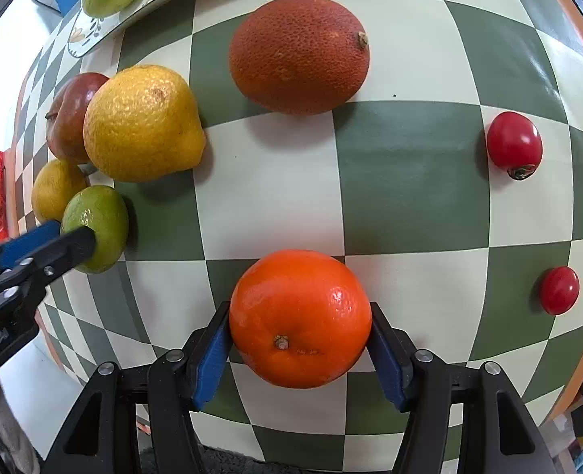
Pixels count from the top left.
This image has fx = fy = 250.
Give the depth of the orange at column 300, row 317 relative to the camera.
~0.083 metres.
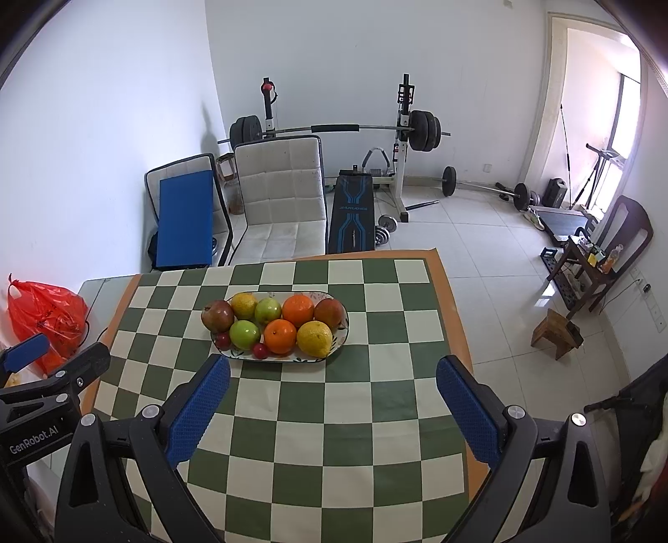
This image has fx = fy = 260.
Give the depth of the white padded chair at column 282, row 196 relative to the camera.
~1.149 metres.
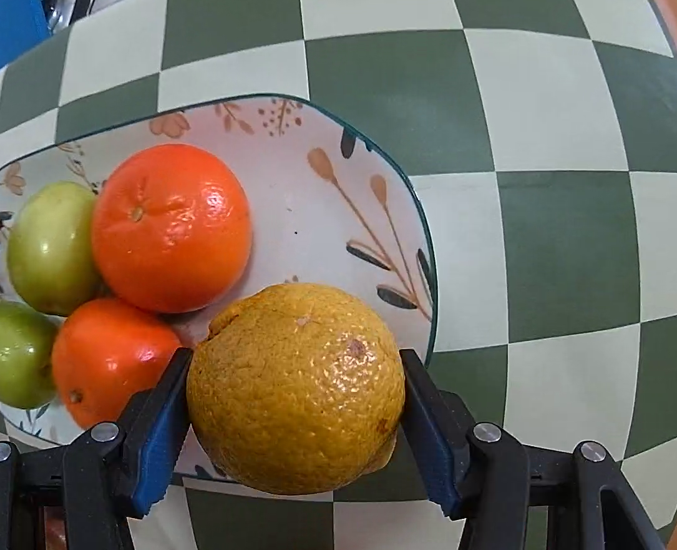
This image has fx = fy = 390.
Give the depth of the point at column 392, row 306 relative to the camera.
~0.145 metres.
